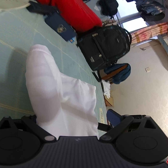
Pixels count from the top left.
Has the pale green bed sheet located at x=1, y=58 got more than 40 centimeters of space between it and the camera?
No

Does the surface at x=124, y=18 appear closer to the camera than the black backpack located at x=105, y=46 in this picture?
No

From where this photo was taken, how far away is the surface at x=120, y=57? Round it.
76 centimeters

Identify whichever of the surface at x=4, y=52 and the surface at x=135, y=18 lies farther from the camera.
The surface at x=135, y=18

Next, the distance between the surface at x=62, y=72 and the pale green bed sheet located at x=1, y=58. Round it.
24 centimeters

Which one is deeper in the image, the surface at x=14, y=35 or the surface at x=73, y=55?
The surface at x=73, y=55

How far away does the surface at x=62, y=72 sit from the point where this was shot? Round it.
37 centimeters

